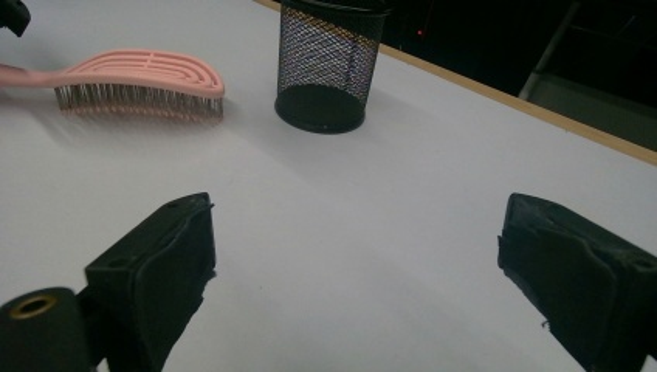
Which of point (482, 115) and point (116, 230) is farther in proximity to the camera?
point (482, 115)

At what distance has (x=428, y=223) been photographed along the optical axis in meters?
0.220

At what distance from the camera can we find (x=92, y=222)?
0.599 ft

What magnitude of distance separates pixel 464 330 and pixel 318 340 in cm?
7.3

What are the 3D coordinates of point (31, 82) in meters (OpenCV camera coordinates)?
(-0.216, -0.075, 0.244)

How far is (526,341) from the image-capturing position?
0.547 feet

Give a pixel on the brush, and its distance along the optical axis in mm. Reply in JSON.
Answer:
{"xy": [140, 84], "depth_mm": 245}

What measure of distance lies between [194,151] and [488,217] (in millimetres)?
214

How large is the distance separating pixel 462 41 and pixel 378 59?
4.810 feet

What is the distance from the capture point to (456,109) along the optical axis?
1.183 ft

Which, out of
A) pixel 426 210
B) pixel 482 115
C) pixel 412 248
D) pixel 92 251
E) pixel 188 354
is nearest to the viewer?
pixel 188 354

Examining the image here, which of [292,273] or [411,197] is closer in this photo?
[292,273]

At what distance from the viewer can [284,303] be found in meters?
0.164

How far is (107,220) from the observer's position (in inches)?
7.30

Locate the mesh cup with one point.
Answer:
(329, 65)

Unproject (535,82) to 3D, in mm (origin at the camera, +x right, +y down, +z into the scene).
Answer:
(901, -447, 1452)

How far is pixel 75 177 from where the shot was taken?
0.206 meters

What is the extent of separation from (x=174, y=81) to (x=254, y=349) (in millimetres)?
199

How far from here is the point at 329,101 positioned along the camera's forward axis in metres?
0.269
